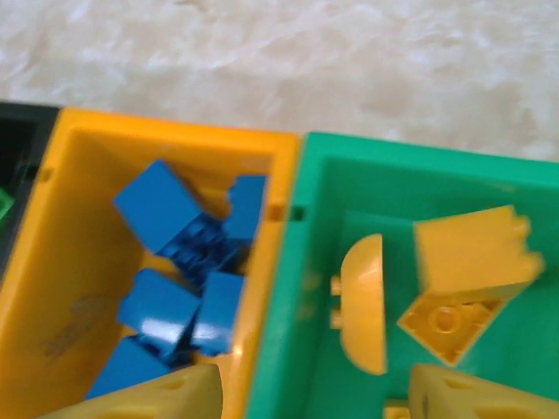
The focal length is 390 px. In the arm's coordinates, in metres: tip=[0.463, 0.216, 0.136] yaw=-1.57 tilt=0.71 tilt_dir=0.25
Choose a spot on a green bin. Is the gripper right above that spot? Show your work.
Green bin: at (293, 322)
Spot straight below the gripper: (359, 353)
Gap right in the image ≈ -0.017 m
Gap up in the image ≈ 0.015 m
Image right, in the arm's axes = (cos(yaw), sin(yaw)) = (cos(-1.57), sin(-1.57)) = (0.001, -1.000)
Image up, in the arm's axes = (-sin(yaw), cos(yaw)) = (1.000, 0.001)
Move = gap right × image right + gap up × image up = -0.017 × (0.001, -1.000) + 0.015 × (1.000, 0.001) = (0.015, 0.017) m
Target = tip + move = (0.463, 0.216) + (0.015, 0.017) = (0.478, 0.233) m
Distance to move = √(0.015² + 0.017²) = 0.023 m
Lined up (within 0.02 m)? 0.023 ≥ 0.02, so no
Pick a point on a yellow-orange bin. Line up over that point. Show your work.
Yellow-orange bin: at (73, 195)
Spot straight below the gripper: (359, 353)
Gap right in the image ≈ -0.129 m
Gap up in the image ≈ 0.075 m
Image right, in the arm's axes = (cos(yaw), sin(yaw)) = (cos(-1.57), sin(-1.57)) = (0.001, -1.000)
Image up, in the arm's axes = (-sin(yaw), cos(yaw)) = (1.000, 0.001)
Move = gap right × image right + gap up × image up = -0.129 × (0.001, -1.000) + 0.075 × (1.000, 0.001) = (0.075, 0.129) m
Target = tip + move = (0.463, 0.216) + (0.075, 0.129) = (0.538, 0.345) m
Distance to move = √(0.075² + 0.129²) = 0.149 m
Lined up already (within 0.02 m)? 0.149 ≥ 0.02, so no
